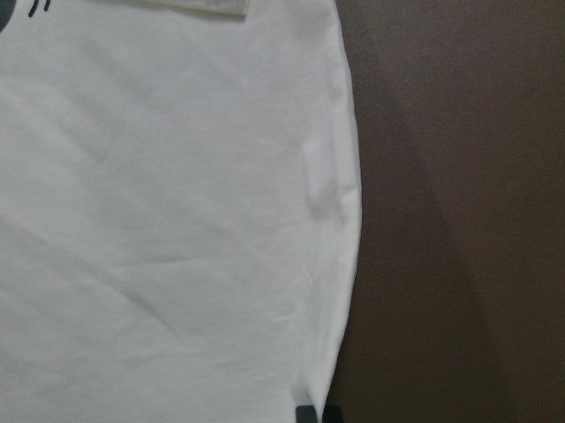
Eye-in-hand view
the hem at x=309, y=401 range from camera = 195 mm
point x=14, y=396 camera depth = 233 mm
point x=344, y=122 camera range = 206 mm
